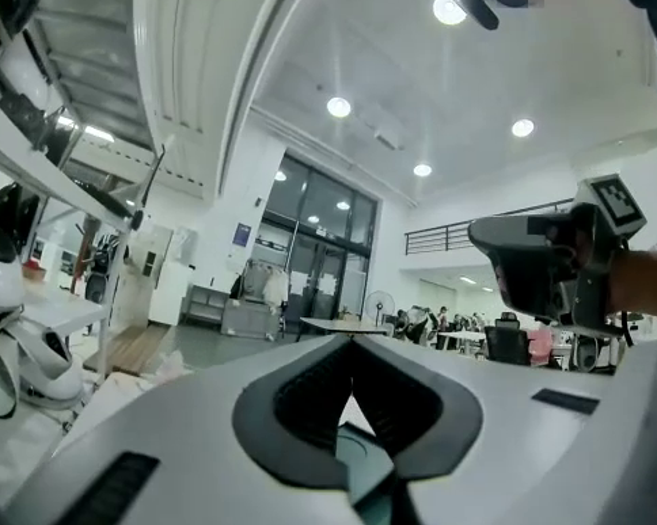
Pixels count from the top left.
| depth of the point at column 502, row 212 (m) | 4.24 |
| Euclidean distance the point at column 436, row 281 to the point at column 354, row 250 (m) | 3.35 |
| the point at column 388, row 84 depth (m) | 3.10 |
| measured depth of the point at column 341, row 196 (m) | 6.09 |
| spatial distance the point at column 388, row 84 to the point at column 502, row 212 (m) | 4.32 |
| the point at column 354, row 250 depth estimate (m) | 6.15 |
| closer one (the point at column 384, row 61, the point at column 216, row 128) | point at column 216, row 128 |
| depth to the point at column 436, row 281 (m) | 6.87 |
